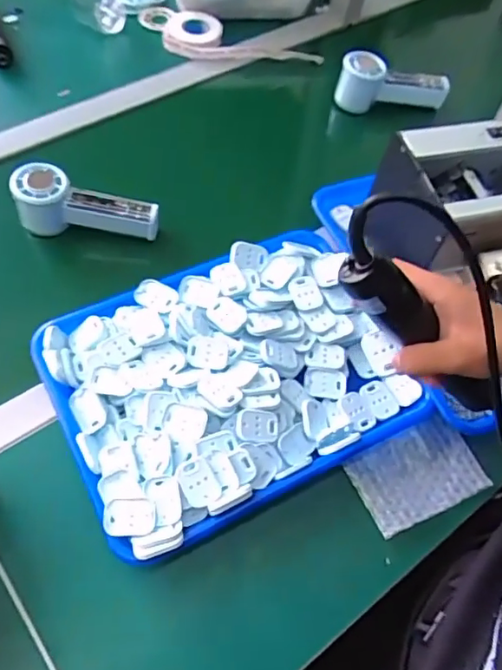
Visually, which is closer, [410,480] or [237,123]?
[410,480]

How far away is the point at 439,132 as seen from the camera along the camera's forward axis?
21.44 inches

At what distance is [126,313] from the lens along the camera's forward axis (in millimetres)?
549

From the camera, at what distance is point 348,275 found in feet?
1.305

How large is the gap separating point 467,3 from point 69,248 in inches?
37.26

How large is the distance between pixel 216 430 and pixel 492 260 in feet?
1.006

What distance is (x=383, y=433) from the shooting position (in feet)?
1.682

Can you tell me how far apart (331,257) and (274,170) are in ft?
1.114

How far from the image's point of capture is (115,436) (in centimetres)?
49.0

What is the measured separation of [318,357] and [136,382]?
0.606 feet

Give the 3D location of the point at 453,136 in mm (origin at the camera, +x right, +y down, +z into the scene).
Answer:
(197, -193, 544)

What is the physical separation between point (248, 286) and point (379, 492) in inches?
9.52

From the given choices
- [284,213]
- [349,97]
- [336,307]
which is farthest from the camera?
[284,213]

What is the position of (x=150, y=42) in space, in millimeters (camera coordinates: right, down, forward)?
(-152, -440, 837)

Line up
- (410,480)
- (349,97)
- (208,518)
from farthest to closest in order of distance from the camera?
(349,97) → (410,480) → (208,518)

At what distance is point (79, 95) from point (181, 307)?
40.5cm

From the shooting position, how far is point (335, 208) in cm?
69.0

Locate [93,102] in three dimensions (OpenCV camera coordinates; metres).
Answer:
(-0.211, -0.309, 0.738)

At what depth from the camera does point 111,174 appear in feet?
2.562

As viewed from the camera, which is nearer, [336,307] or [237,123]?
[336,307]

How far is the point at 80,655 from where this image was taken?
1.573 ft

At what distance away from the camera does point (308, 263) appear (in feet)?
1.983
